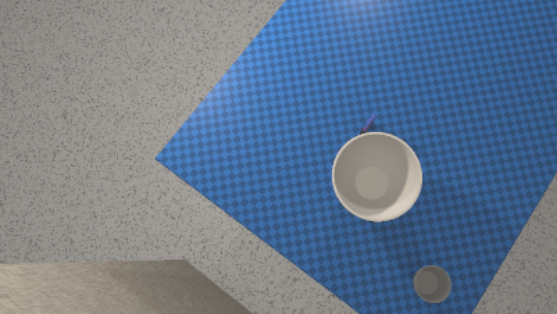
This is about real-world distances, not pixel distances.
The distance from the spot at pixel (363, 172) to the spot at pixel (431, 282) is 26.2 cm.
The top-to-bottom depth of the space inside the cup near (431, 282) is 5.6 cm.
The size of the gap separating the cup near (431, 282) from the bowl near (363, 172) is 11.1 cm.
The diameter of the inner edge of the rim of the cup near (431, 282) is 6.6 cm.
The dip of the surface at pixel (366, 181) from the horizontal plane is 0 degrees.
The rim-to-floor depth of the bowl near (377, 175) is 9.3 cm.
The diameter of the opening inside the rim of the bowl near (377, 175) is 16.7 cm.
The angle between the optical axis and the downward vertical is 13 degrees.
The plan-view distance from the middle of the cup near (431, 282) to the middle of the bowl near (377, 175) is 23.0 cm.
